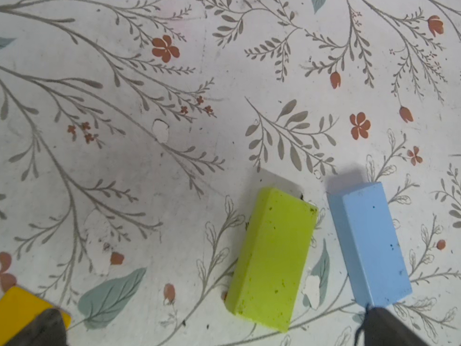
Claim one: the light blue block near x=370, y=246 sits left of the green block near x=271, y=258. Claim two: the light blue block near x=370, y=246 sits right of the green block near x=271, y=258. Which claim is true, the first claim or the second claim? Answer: The second claim.
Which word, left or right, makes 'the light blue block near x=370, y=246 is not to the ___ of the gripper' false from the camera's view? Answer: Right.
